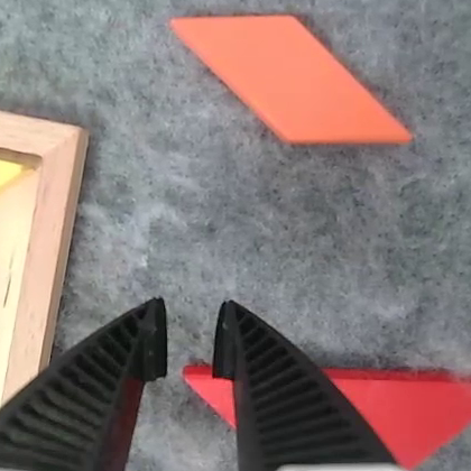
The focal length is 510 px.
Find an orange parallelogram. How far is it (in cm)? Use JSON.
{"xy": [289, 74], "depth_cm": 14.2}
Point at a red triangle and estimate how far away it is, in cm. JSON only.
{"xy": [396, 406], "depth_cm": 14.9}
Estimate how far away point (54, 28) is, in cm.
15.4
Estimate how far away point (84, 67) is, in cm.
15.5
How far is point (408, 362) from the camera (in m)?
0.154
